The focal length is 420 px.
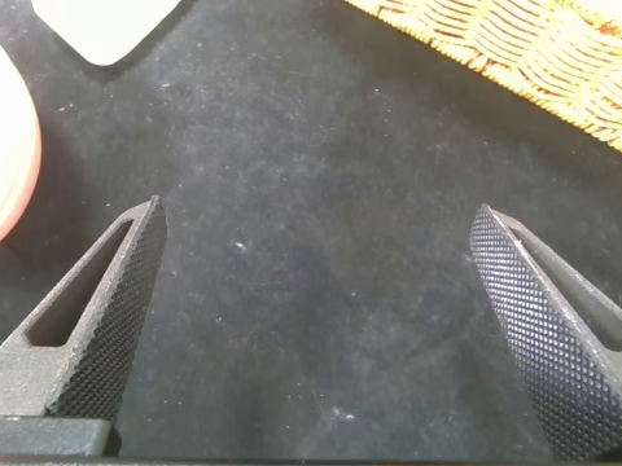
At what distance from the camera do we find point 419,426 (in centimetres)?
19.2

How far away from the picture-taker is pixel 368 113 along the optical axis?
223 mm

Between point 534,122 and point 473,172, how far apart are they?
0.134 ft

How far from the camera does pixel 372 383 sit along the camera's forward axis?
19.7 centimetres

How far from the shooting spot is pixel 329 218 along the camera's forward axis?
0.21 metres

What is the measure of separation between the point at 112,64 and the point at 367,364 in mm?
215

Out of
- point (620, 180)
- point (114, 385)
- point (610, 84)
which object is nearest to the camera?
point (114, 385)

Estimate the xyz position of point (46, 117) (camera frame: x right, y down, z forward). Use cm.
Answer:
(-15.2, -6.7, 23.1)

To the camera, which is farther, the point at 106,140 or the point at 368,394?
the point at 106,140

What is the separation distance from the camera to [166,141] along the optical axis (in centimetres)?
22.5

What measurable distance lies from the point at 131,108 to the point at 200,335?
0.13 m

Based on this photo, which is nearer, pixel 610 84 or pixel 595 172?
pixel 610 84

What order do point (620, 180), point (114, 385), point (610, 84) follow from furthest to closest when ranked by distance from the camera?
point (620, 180) > point (610, 84) > point (114, 385)

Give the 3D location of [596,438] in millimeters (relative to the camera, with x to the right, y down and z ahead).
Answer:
(50, 36, 76)

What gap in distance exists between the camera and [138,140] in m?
0.23

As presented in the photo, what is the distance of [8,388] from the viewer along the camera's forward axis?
0.216 ft

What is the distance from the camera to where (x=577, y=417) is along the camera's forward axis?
81mm

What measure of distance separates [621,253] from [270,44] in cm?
20.5

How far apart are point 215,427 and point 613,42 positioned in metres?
0.23

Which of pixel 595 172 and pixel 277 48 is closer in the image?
pixel 595 172

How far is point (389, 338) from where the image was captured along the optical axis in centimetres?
20.0

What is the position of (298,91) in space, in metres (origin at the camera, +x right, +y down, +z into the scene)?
(-0.007, -0.076, 0.227)

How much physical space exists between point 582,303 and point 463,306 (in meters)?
0.11
